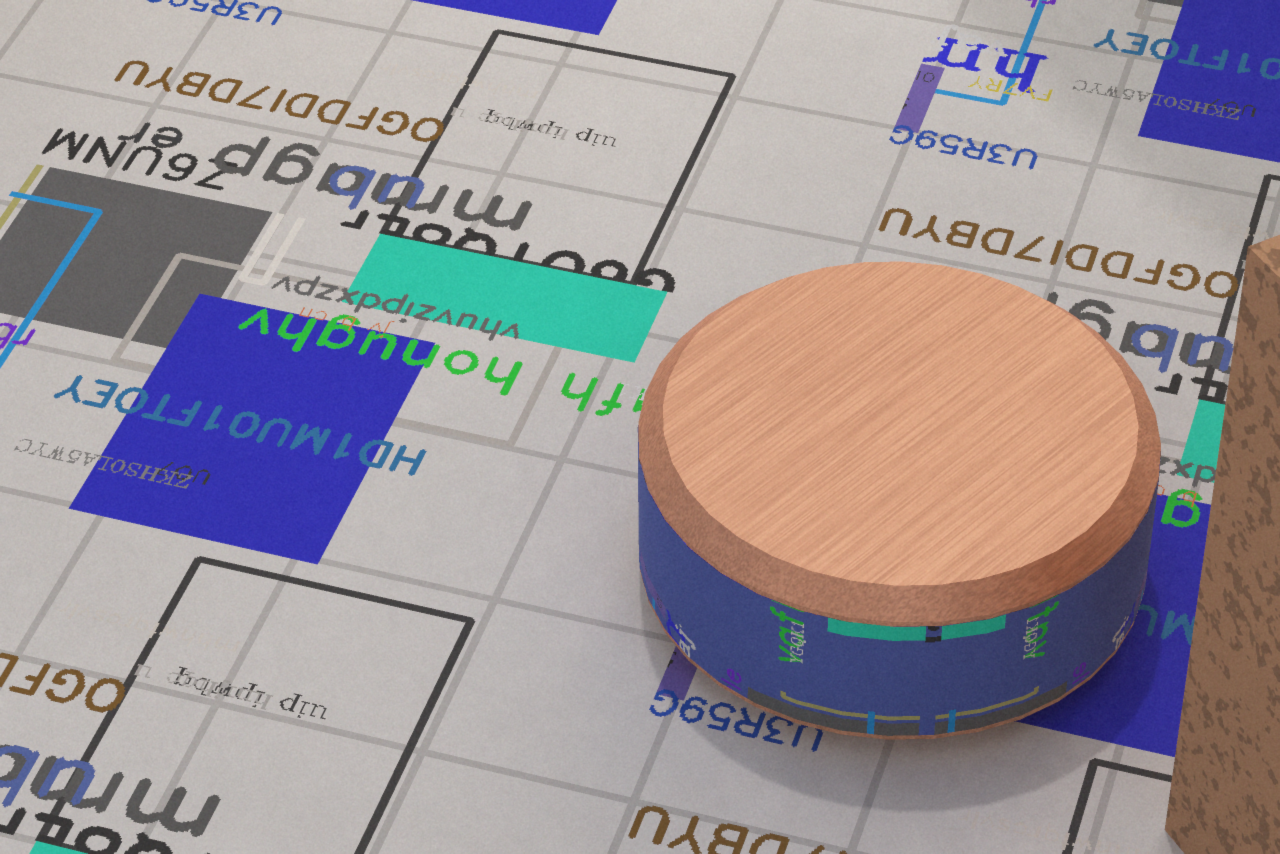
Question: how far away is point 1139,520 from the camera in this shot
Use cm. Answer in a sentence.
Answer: Point 1139,520 appears at a camera distance of 57.9 cm.

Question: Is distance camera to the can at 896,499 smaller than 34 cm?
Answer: no

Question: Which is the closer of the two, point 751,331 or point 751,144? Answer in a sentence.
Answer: Comparing how far point 751,331 and point 751,144 are from the camera, the nearer is point 751,331.

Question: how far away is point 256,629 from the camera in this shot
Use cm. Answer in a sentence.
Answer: The estimated depth of point 256,629 from the camera is 60.6 cm.

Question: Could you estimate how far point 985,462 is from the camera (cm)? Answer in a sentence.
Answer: Along the camera's viewing axis, point 985,462 is 58.3 cm out.

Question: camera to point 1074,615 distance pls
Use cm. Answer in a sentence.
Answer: Point 1074,615 has a depth from the camera of 57.5 cm.

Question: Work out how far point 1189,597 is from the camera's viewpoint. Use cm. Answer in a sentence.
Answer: The camera is separated from point 1189,597 by 61.0 cm.

